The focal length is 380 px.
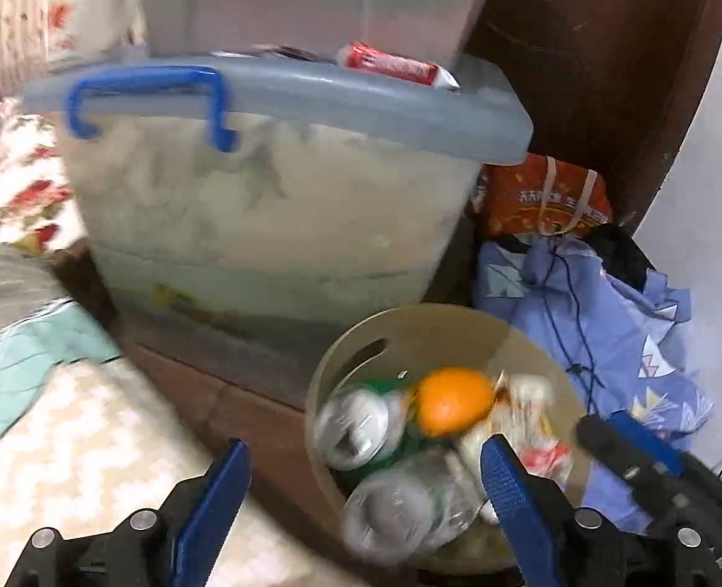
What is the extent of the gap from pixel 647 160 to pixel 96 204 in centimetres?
108.0

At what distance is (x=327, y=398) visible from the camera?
0.24m

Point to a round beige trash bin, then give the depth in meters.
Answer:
[422,314], 0.307 meters

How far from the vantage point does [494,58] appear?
82.2 centimetres

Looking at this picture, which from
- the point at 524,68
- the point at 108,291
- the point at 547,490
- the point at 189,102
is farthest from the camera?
the point at 524,68

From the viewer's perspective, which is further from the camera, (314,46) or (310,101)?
(314,46)

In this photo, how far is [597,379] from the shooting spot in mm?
487

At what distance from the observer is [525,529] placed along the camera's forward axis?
70mm

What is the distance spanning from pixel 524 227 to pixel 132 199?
850 millimetres

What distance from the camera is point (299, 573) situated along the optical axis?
0.468 feet

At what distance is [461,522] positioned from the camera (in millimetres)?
187

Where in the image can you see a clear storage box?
(279, 211)

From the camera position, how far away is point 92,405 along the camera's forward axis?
190mm

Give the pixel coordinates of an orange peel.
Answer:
[453,407]

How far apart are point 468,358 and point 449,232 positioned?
0.370ft

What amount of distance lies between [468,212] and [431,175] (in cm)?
72.8

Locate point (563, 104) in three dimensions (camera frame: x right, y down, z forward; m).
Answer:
(0.502, -0.503, 0.790)

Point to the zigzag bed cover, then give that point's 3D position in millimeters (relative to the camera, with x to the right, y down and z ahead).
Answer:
[68, 491], at (-170, 104, 147)

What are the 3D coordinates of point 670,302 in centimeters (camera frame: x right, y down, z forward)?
(57.1, -0.8, 53.6)

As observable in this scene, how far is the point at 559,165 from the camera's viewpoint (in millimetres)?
805

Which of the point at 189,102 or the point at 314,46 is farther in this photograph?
the point at 314,46
